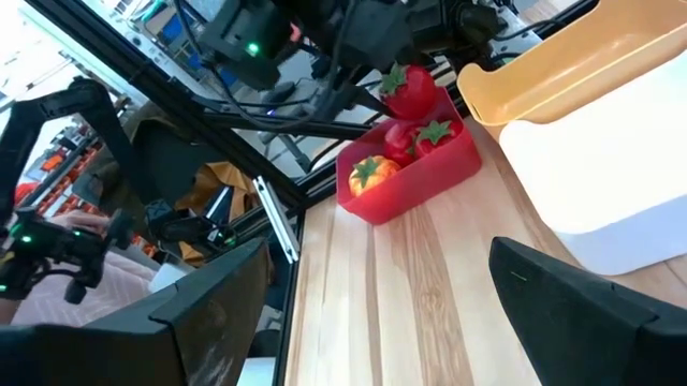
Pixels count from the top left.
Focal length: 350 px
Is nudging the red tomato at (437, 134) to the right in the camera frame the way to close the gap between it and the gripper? no
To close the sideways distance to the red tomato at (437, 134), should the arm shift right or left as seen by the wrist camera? right
